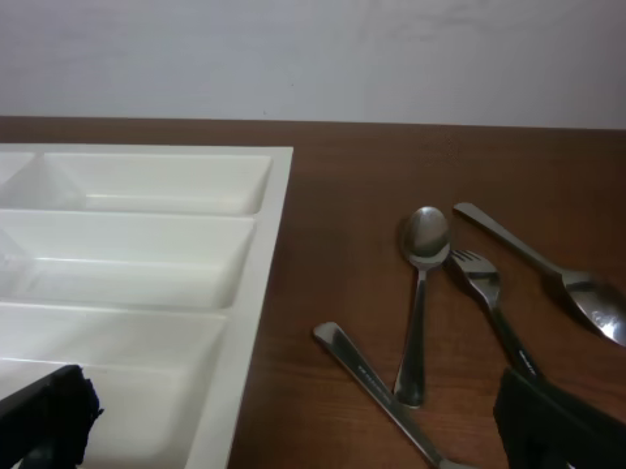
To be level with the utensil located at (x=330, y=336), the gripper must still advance 18.3 cm.
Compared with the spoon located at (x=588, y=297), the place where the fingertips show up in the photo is lower.
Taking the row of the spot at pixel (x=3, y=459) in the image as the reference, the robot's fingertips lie above it.
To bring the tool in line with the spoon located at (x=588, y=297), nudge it right.
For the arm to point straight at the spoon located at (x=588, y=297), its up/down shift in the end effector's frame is 10.9 cm down.
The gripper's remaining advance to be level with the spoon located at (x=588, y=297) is 20.3 cm.
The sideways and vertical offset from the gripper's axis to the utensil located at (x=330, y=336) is 2.8 cm to the right and 13.0 cm down.
